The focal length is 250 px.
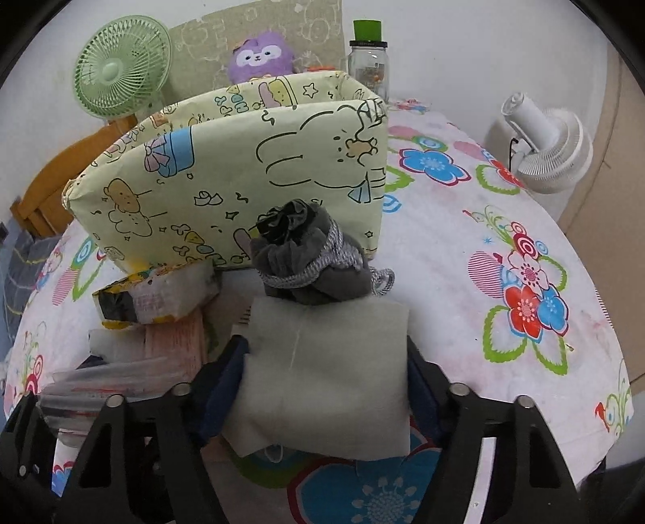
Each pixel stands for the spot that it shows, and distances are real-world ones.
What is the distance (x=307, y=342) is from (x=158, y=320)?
2.99 inches

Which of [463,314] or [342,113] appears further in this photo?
[463,314]

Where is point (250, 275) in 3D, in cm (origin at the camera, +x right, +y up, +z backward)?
(-4.5, 0.1, -15.6)

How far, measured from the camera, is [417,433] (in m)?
0.092

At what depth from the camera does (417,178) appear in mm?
213

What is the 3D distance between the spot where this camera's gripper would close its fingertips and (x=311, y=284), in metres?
0.040

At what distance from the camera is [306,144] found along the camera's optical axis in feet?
0.297

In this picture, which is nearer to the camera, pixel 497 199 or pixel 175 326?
pixel 175 326

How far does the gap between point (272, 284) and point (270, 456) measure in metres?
0.082

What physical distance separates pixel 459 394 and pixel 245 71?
0.541 meters

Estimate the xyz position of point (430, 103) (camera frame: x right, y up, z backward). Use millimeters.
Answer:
(288, 453, -488)

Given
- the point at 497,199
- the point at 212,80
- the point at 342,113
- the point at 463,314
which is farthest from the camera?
the point at 212,80

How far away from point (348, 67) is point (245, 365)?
20.13 inches

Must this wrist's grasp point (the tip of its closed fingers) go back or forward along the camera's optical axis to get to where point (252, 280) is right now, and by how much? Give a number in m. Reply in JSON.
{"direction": "forward", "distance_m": 0.024}

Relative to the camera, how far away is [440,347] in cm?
11.7

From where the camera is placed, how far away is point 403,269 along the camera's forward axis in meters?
0.150

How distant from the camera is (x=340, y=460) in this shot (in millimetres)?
89

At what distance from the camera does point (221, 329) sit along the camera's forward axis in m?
0.135

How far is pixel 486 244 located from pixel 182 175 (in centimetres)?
20.1

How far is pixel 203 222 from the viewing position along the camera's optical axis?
119 mm

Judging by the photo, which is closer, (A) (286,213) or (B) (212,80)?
(A) (286,213)

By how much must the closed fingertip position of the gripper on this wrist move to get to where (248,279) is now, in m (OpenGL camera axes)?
(-0.047, 0.034, -0.025)

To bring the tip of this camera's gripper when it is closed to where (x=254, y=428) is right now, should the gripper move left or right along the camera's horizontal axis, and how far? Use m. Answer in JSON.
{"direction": "left", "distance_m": 0.027}

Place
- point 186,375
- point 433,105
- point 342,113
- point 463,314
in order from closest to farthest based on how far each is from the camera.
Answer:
point 342,113, point 186,375, point 463,314, point 433,105

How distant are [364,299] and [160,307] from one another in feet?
0.323

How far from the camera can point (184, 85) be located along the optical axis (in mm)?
403

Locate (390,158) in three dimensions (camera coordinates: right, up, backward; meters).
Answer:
(0.076, 0.127, -0.239)
